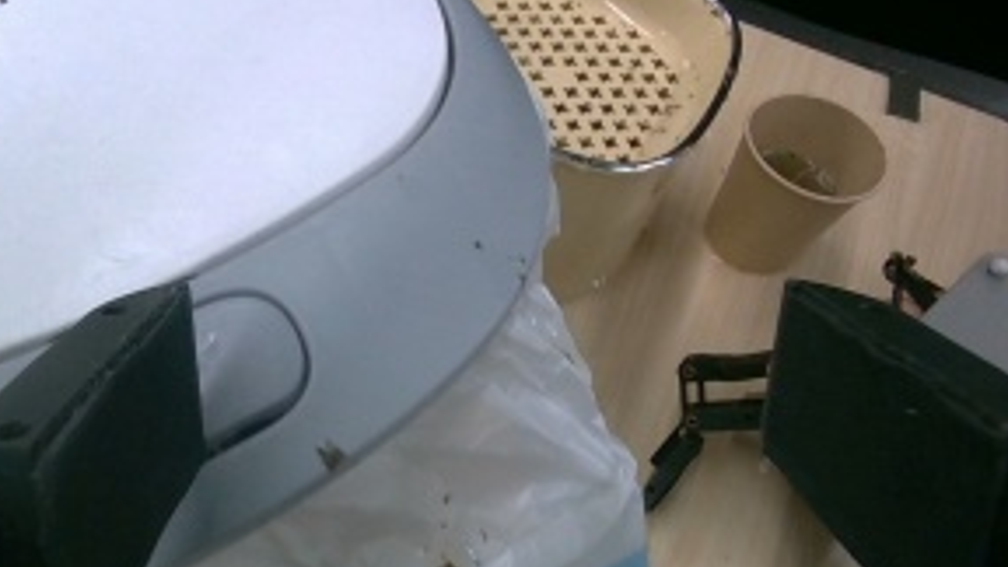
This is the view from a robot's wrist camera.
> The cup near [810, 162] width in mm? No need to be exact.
That'd be about 63 millimeters.
